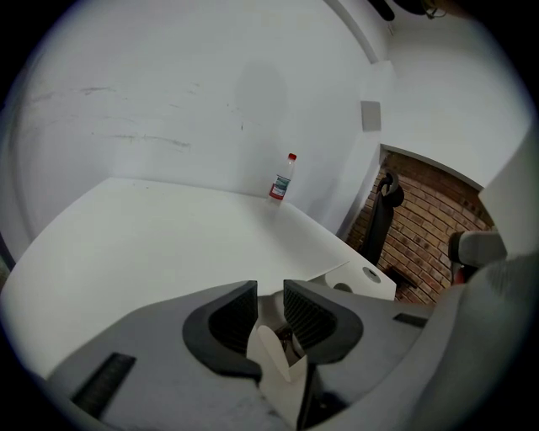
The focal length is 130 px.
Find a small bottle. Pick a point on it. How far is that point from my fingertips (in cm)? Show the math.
Where the fingertips would meet: at (278, 274), depth ≈ 11.0 cm
Small bottle: at (285, 174), depth ≈ 50.5 cm
Forward = object depth - fingertip depth = 50.5 - 11.0 = 39.5 cm
Right of the fingertips ≈ 5.7 cm
Down from the fingertips ≈ -22.4 cm
Straight-line distance = √(forward² + right² + down²) = √(39.5² + 5.7² + (-22.4)²) = 45.8 cm
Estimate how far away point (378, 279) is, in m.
0.29
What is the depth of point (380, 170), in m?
0.85
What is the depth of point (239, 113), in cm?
39.1
